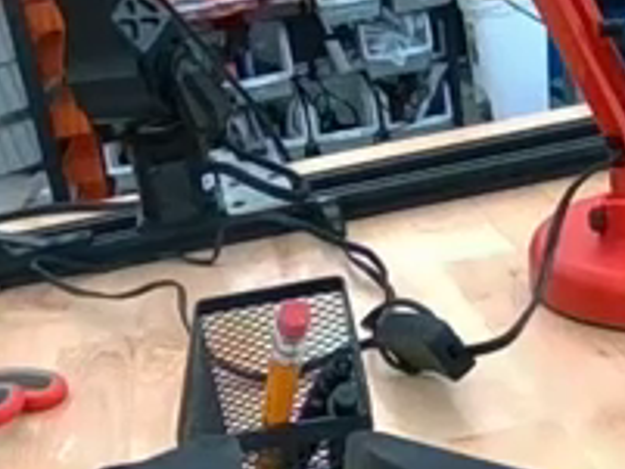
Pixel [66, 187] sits 2639 millimetres from the camera.
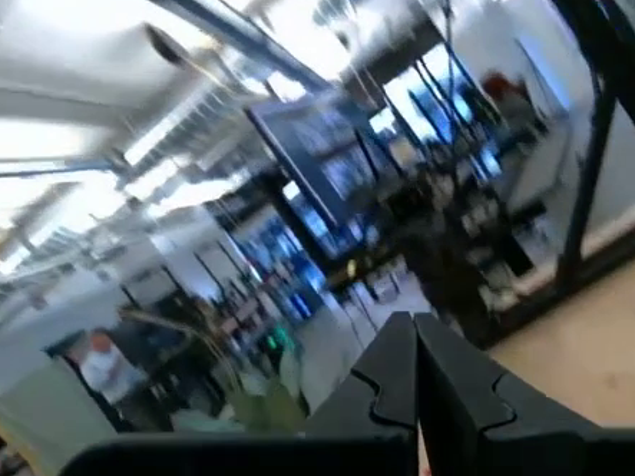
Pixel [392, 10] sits 3794 millimetres from the camera.
